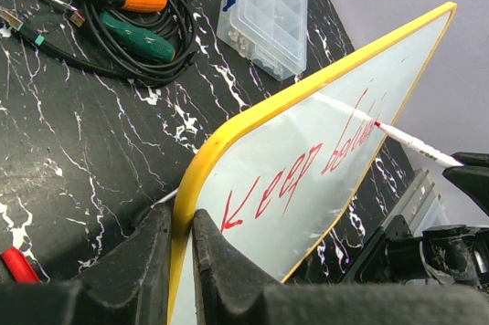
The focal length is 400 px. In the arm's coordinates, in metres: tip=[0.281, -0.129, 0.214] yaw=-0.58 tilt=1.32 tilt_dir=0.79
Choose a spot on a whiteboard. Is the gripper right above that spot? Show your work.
Whiteboard: at (275, 172)
Where the gripper would land: (24, 264)
Offset right in the picture ≈ 0.057 m
Offset up in the picture ≈ 0.029 m
Picture right, in the arm's axes = (cos(yaw), sin(yaw)) = (cos(-0.58), sin(-0.58)) = (0.836, -0.548)
Picture up, in the arm's axes = (-sin(yaw), cos(yaw)) = (0.548, 0.836)
Move = offset right × picture right + offset up × picture up = 0.057 × (0.836, -0.548) + 0.029 × (0.548, 0.836) = (0.064, -0.007) m
New position = tip + move = (0.281, -0.129) + (0.064, -0.007) = (0.345, -0.136) m
Distance to move = √(0.064² + (-0.007)²) = 0.064 m
Lined up (within 0.02 m)? 0.064 ≥ 0.02, so no
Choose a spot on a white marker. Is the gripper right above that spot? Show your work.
White marker: at (408, 141)
Where the gripper would land: (24, 264)
Offset right in the picture ≈ 0.245 m
Offset up in the picture ≈ 0.102 m
Picture right, in the arm's axes = (cos(yaw), sin(yaw)) = (cos(-0.58), sin(-0.58)) = (0.836, -0.548)
Picture up, in the arm's axes = (-sin(yaw), cos(yaw)) = (0.548, 0.836)
Move = offset right × picture right + offset up × picture up = 0.245 × (0.836, -0.548) + 0.102 × (0.548, 0.836) = (0.261, -0.049) m
New position = tip + move = (0.281, -0.129) + (0.261, -0.049) = (0.542, -0.178) m
Distance to move = √(0.261² + (-0.049)²) = 0.266 m
Lined up (within 0.02 m)? 0.266 ≥ 0.02, so no
